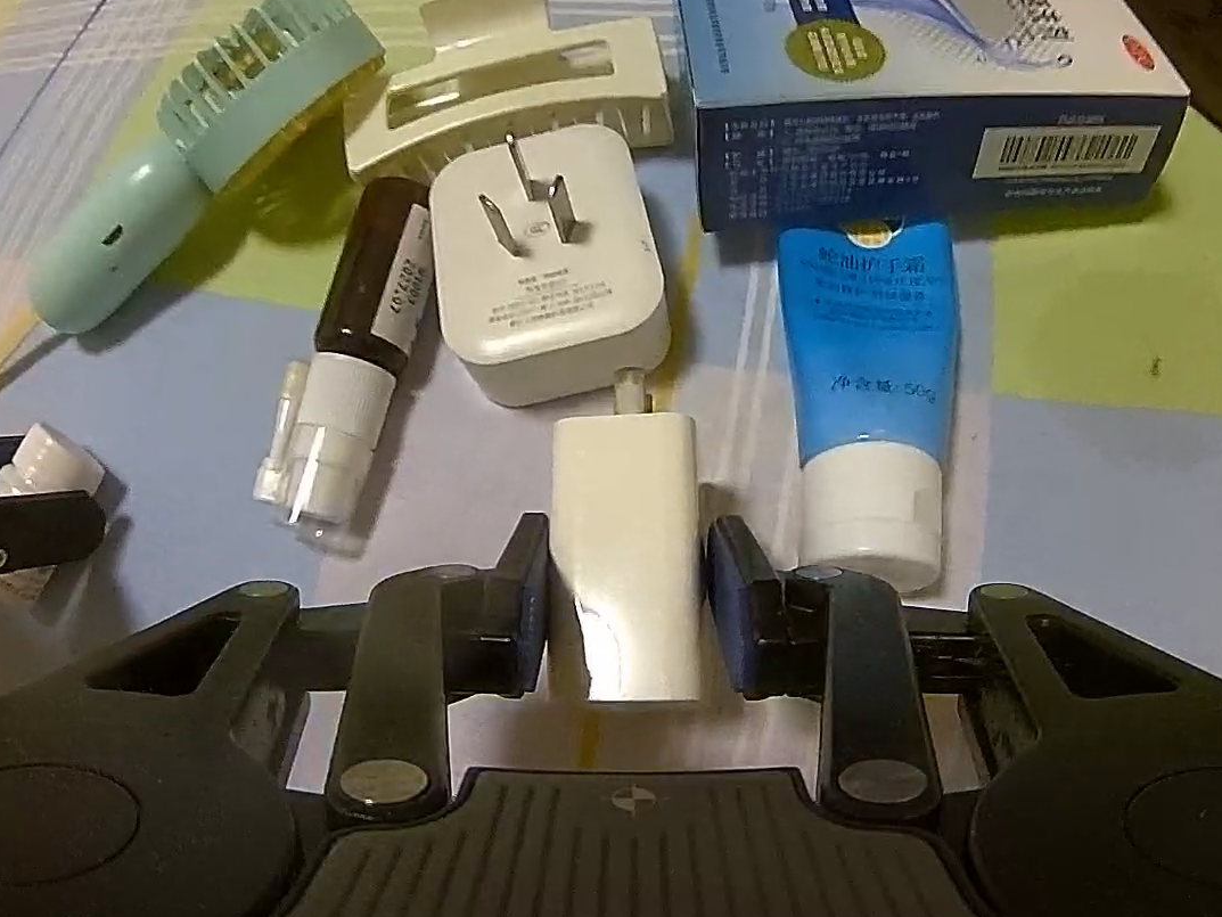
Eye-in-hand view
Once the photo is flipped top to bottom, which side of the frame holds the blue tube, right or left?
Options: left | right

right

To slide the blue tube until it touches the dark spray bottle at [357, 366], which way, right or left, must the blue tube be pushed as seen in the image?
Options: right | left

left

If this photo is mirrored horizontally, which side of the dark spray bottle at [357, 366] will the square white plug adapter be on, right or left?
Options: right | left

left

